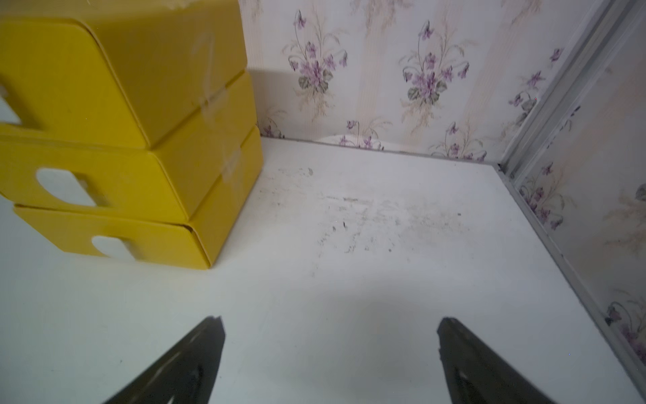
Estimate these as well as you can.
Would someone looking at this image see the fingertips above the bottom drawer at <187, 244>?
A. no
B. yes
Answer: A
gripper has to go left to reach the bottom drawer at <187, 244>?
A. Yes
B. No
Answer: A
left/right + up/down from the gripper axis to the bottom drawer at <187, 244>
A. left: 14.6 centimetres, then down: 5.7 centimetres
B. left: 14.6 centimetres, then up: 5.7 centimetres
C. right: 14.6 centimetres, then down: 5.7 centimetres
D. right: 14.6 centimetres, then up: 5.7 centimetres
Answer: A
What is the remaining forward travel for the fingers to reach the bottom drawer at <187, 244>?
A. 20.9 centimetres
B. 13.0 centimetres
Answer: B
